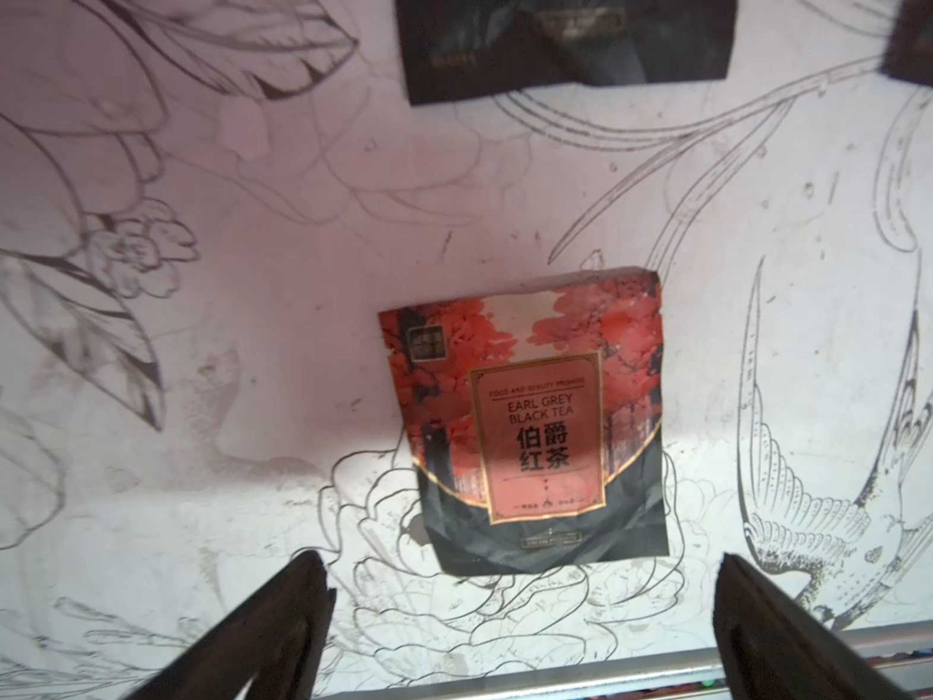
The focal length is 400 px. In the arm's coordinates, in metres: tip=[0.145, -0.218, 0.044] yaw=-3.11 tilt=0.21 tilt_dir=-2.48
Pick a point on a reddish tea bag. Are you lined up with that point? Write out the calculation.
Reddish tea bag: pixel (527, 425)
Where the gripper would land: (505, 477)
Gap right in the picture ~ 0.008 m
Gap up in the picture ~ 0.018 m
Picture right, in the arm's axes = (cos(yaw), sin(yaw)) = (cos(-3.11), sin(-3.11)) = (-1.000, -0.032)
Picture up, in the arm's axes = (-sin(yaw), cos(yaw)) = (0.032, -1.000)
Move = gap right * picture right + gap up * picture up = 0.008 * (-1.000, -0.032) + 0.018 * (0.032, -1.000) = (-0.007, -0.018) m
New position = tip + move = (0.145, -0.218) + (-0.007, -0.018) = (0.138, -0.236) m
Distance to move = sqrt((-0.007)**2 + (-0.018)**2) = 0.019 m
Lined up (within 0.02 m)? 0.019 < 0.02, so yes
